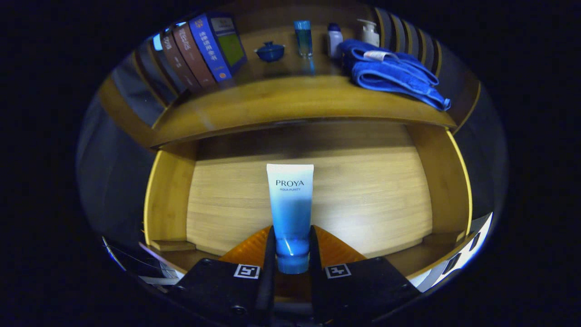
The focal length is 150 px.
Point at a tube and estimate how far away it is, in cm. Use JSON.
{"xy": [289, 209], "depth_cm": 12.7}
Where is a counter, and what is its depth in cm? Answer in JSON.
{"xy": [281, 97], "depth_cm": 16.9}
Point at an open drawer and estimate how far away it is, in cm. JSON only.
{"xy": [372, 190], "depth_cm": 22.0}
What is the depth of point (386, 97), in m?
0.15
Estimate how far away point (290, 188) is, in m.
0.13
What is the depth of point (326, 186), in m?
0.23
